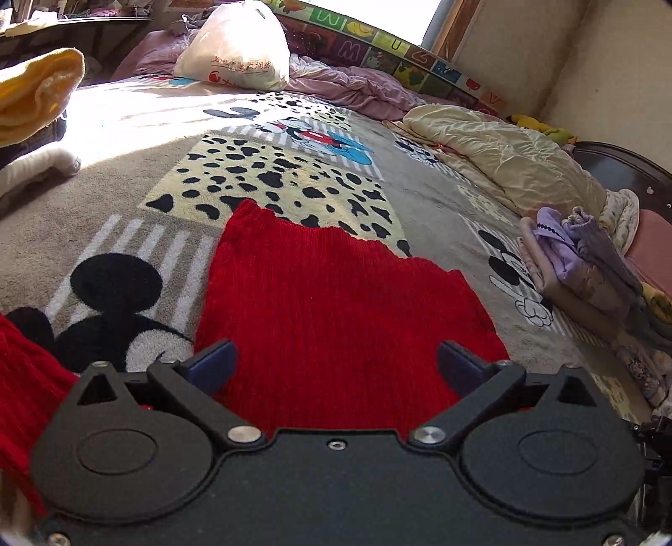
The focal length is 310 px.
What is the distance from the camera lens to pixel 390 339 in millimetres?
232

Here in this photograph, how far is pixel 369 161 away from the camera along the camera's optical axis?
0.619 metres

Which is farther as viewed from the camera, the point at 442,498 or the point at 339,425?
the point at 339,425

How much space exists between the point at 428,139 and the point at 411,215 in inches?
27.45

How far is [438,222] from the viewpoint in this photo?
0.494 m

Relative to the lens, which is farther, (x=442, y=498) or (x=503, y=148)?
(x=503, y=148)

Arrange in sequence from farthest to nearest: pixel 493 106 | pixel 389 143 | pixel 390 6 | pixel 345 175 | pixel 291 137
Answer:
pixel 493 106 → pixel 390 6 → pixel 389 143 → pixel 291 137 → pixel 345 175

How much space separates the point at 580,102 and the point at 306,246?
196.5cm

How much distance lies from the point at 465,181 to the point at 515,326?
63.0 centimetres

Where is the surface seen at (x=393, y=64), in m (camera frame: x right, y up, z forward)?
(0.294, 1.080, 1.359)

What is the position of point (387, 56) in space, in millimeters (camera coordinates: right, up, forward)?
(260, 1108, 1325)

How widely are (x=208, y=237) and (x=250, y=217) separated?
4.2 centimetres

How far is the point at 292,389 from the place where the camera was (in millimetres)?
167

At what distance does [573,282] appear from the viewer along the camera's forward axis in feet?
1.353

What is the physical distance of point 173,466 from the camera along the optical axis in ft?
0.148

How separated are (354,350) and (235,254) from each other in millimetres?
115

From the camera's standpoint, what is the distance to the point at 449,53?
133.0cm

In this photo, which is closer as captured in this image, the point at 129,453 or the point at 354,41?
the point at 129,453

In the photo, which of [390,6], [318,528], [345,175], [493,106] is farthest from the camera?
[493,106]

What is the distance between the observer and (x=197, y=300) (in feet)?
0.684

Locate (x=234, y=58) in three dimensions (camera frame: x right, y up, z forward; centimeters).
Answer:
(-31.7, 65.6, 76.5)

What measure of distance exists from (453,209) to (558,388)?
575 mm

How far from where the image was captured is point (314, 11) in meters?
1.136
